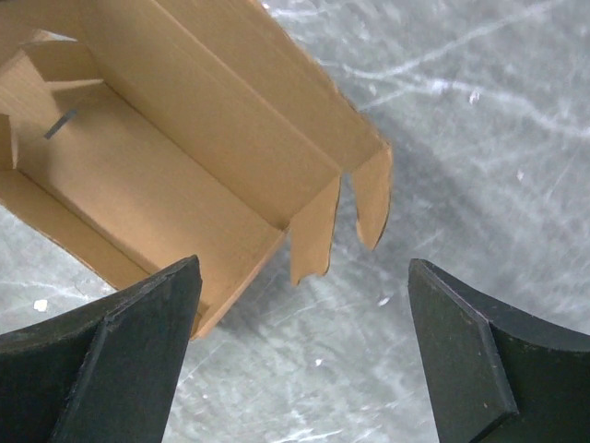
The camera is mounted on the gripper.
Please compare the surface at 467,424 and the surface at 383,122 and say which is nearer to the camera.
surface at 467,424
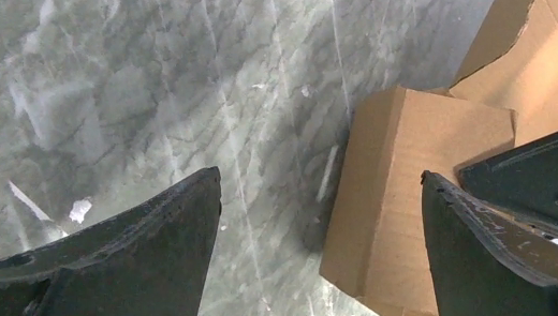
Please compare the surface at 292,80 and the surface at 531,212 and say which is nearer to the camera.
surface at 531,212
